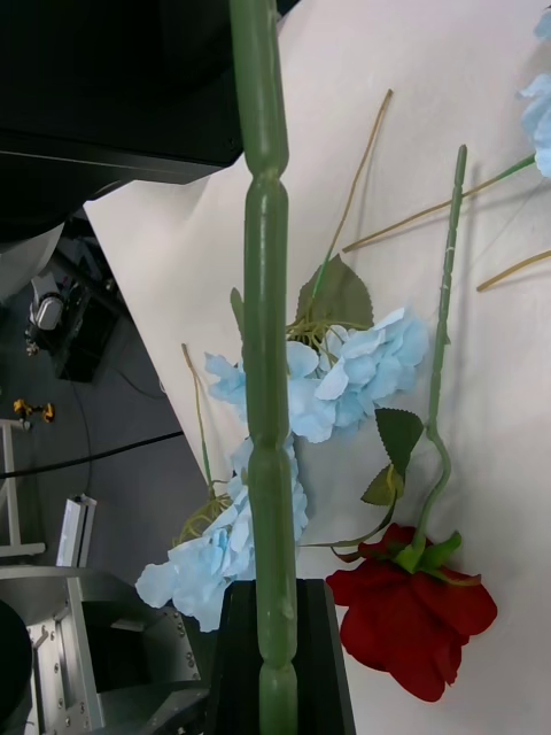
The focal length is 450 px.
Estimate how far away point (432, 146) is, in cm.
34.7
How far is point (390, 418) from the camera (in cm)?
24.3
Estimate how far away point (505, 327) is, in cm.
28.3
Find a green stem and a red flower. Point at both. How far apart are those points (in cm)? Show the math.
Green stem: at (441, 340), depth ~ 30.9 cm
Red flower: at (419, 632), depth ~ 23.2 cm
Offset across the image ~ 16.1 cm
Depth offset = 30.9 - 23.2 = 7.7 cm
Distance = sqrt(offset across the image**2 + depth offset**2) = sqrt(16.1**2 + 7.7**2) = 17.8 cm
